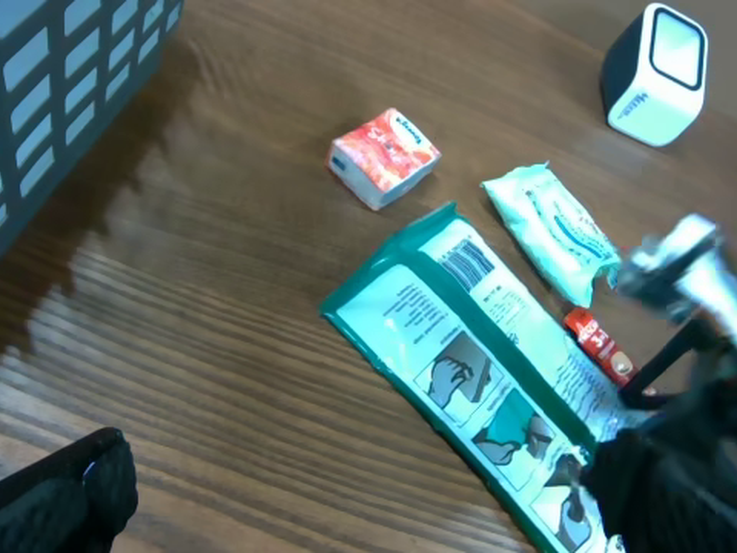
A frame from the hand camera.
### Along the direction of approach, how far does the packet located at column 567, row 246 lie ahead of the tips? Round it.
approx. 29 centimeters

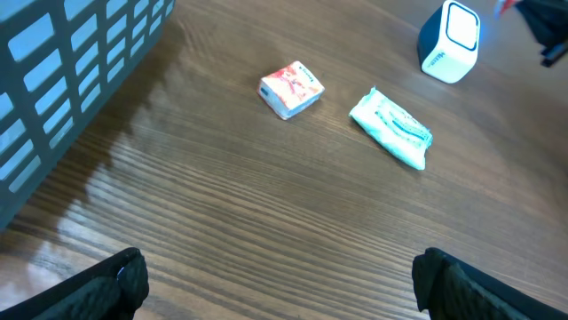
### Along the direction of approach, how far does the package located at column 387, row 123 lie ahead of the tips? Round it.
approx. 30 centimeters

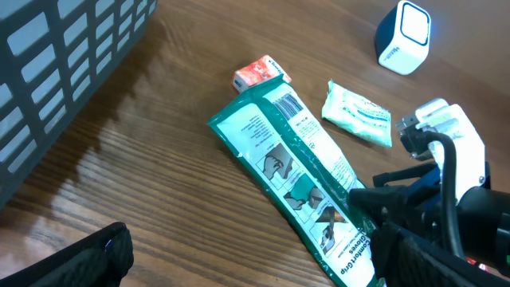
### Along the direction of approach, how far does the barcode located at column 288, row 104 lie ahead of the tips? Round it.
approx. 26 centimeters

